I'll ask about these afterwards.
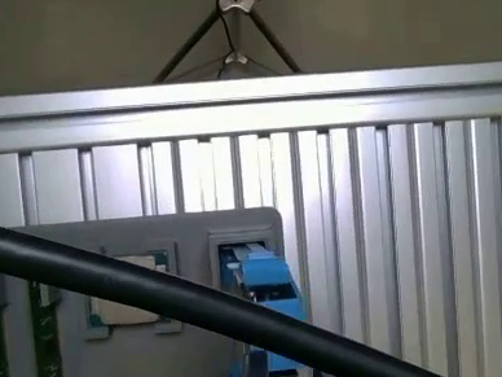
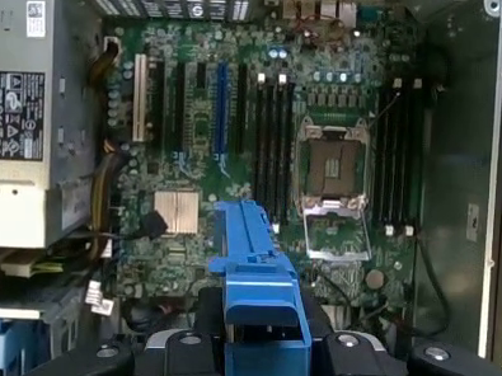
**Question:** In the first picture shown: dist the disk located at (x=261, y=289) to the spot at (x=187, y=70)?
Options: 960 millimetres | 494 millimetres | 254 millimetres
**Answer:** 960 millimetres

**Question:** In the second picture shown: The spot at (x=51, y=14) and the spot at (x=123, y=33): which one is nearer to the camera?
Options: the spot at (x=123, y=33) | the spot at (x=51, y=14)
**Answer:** the spot at (x=51, y=14)

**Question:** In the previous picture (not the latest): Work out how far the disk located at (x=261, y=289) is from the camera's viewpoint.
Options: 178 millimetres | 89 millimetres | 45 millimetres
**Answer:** 178 millimetres

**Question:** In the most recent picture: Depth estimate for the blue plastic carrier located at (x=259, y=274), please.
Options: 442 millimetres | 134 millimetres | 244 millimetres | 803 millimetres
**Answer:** 134 millimetres

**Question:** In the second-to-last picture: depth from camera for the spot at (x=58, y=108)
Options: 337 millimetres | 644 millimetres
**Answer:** 337 millimetres

